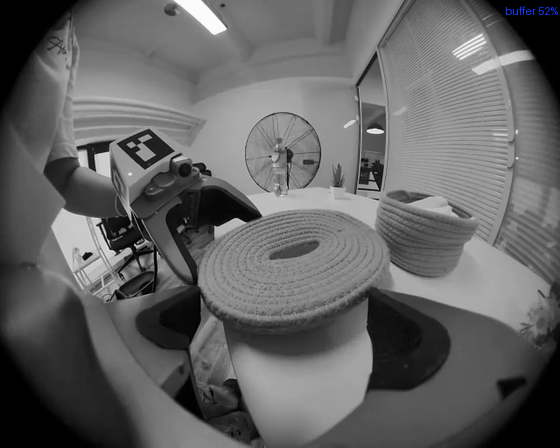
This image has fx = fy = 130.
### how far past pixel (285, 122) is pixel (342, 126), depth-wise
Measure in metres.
0.64 m.

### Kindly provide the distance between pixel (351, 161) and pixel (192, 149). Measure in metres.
3.12 m.

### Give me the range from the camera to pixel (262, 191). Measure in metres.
2.39 m.

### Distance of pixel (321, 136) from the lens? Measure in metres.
1.80 m.

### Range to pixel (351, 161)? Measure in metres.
1.87 m.

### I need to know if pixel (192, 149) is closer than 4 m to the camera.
Yes.

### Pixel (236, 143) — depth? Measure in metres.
2.10 m.

